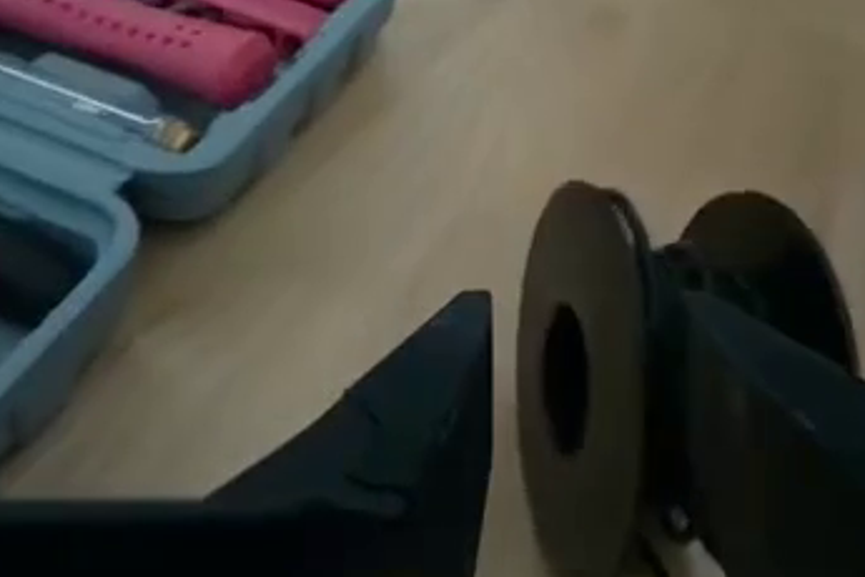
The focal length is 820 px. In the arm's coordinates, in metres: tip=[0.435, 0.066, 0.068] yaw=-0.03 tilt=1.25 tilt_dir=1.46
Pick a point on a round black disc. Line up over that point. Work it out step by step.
Round black disc: pixel (580, 480)
Where the gripper would land: (483, 557)
Offset right in the image ≈ 0.009 m
Offset up in the image ≈ -0.002 m
Image right, in the arm's axes = (cos(yaw), sin(yaw)) = (cos(-0.03), sin(-0.03)) = (1.000, -0.030)
Image up, in the arm's axes = (-sin(yaw), cos(yaw)) = (0.030, 1.000)
Move = offset right × image right + offset up × image up = 0.009 × (1.000, -0.030) + (-0.002) × (0.030, 1.000) = (0.009, -0.002) m
New position = tip + move = (0.435, 0.066) + (0.009, -0.002) = (0.444, 0.064) m
Distance to move = √(0.009² + (-0.002)²) = 0.009 m
Already lined up (within 0.02 m)? 0.009 < 0.02, so yes
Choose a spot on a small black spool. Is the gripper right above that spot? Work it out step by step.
Small black spool: pixel (600, 337)
Where the gripper would land: (483, 557)
Offset right in the image ≈ 0.006 m
Offset up in the image ≈ 0.007 m
Image right, in the arm's axes = (cos(yaw), sin(yaw)) = (cos(-0.03), sin(-0.03)) = (1.000, -0.030)
Image up, in the arm's axes = (-sin(yaw), cos(yaw)) = (0.030, 1.000)
Move = offset right × image right + offset up × image up = 0.006 × (1.000, -0.030) + 0.007 × (0.030, 1.000) = (0.006, 0.007) m
New position = tip + move = (0.435, 0.066) + (0.006, 0.007) = (0.441, 0.073) m
Distance to move = √(0.006² + 0.007²) = 0.009 m
Lined up (within 0.02 m)? 0.009 < 0.02, so yes
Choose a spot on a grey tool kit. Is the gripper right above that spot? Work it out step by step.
Grey tool kit: pixel (33, 36)
Where the gripper would land: (483, 557)
Offset right in the image ≈ -0.123 m
Offset up in the image ≈ 0.108 m
Image right, in the arm's axes = (cos(yaw), sin(yaw)) = (cos(-0.03), sin(-0.03)) = (1.000, -0.030)
Image up, in the arm's axes = (-sin(yaw), cos(yaw)) = (0.030, 1.000)
Move = offset right × image right + offset up × image up = -0.123 × (1.000, -0.030) + 0.108 × (0.030, 1.000) = (-0.120, 0.112) m
New position = tip + move = (0.435, 0.066) + (-0.120, 0.112) = (0.315, 0.178) m
Distance to move = √((-0.120)² + 0.112²) = 0.164 m
Lined up (within 0.02 m)? 0.164 ≥ 0.02, so no
